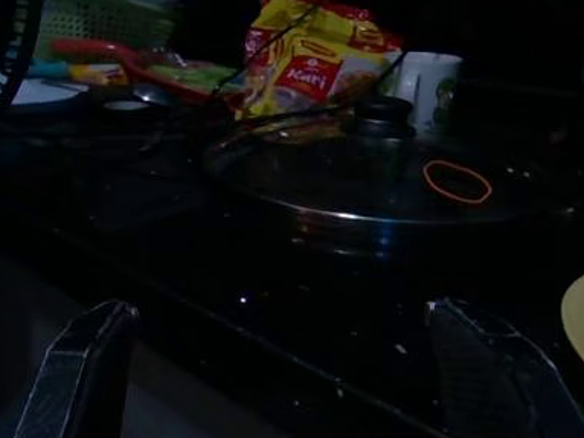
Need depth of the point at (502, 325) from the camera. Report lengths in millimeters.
95

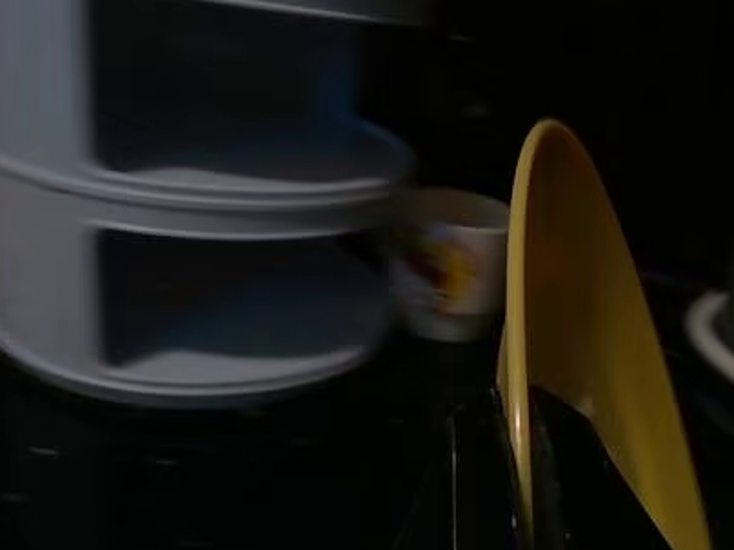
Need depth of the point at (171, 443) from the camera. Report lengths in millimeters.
346

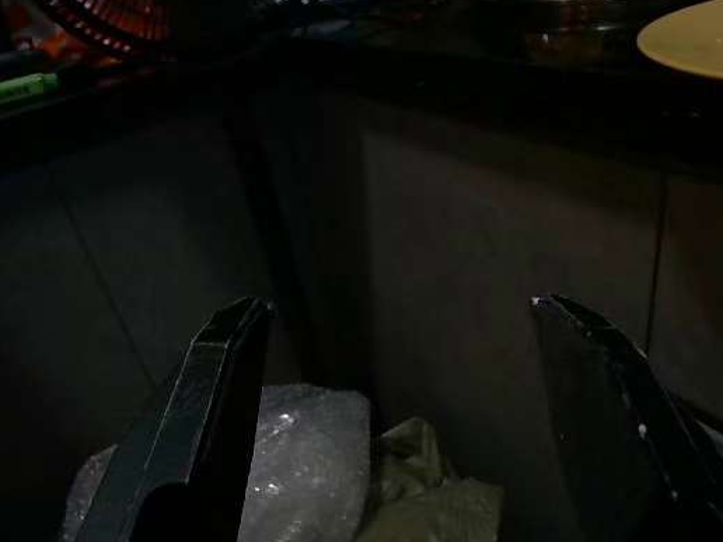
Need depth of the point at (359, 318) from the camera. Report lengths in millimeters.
898

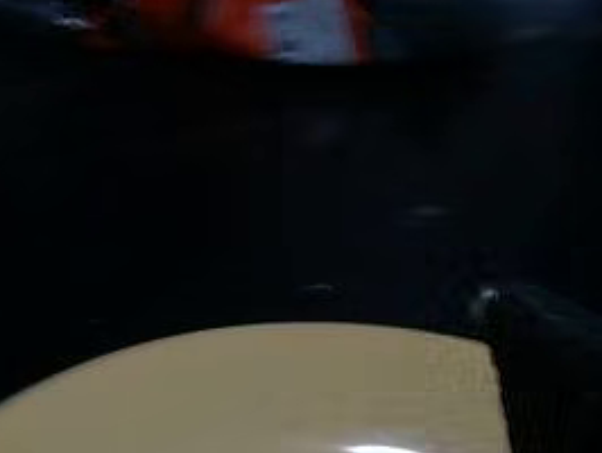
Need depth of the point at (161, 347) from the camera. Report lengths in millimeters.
205

